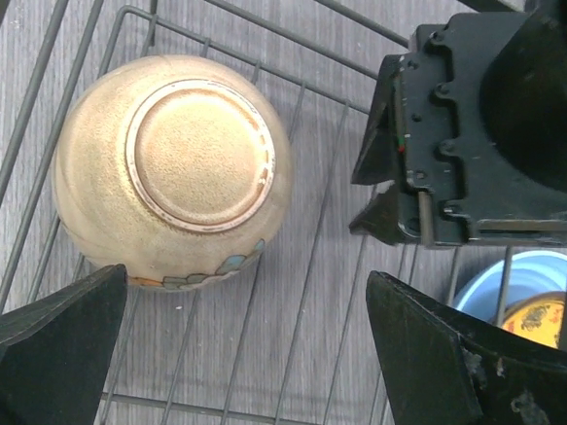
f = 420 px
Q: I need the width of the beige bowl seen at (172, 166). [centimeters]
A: I'd say 9.6 centimeters.
